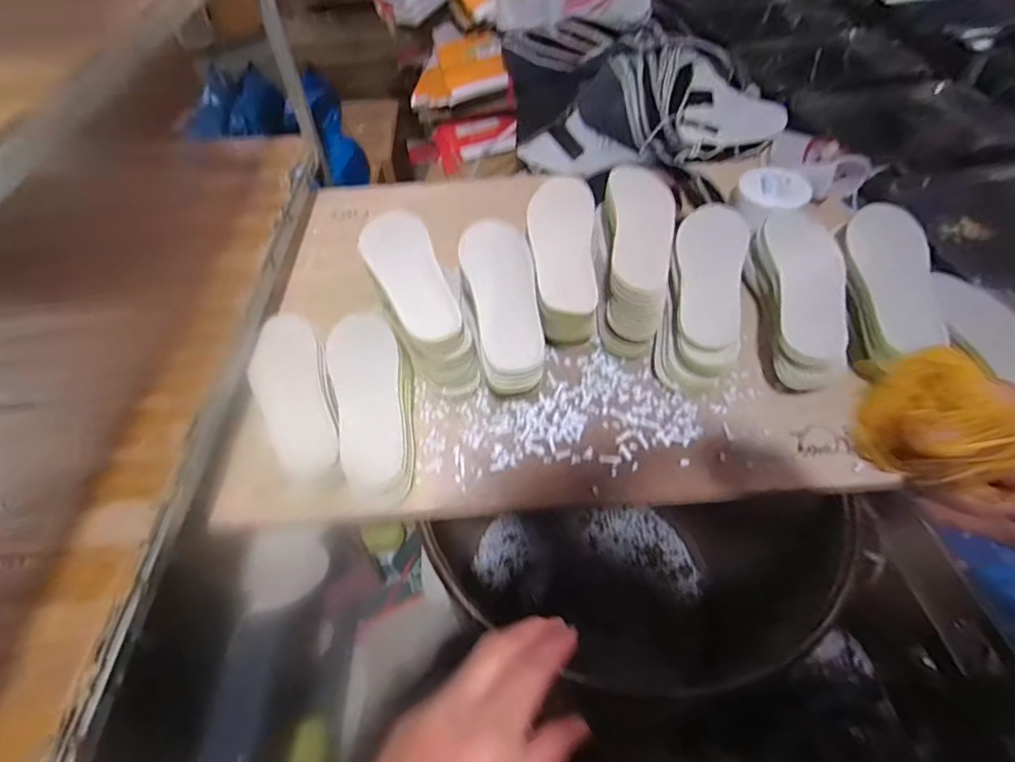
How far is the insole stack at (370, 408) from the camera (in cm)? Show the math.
Edge pixels: (361, 312), (388, 505)
Physical size ≈ 22.9 cm
Size in pixels = √((388 - 361)² + (505 - 312)²) = 195 px
Focal length ≈ 520 px
Depth = focal length × physical size / size in pixels = 520 × 22.9 / 195 = 61.1 cm
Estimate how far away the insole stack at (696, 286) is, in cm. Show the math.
Edge pixels: (726, 205), (689, 391)
Physical size ≈ 24.5 cm
Size in pixels = √((726 - 689)² + (391 - 205)²) = 190 px
Depth = focal length × physical size / size in pixels = 520 × 24.5 / 190 = 67.1 cm
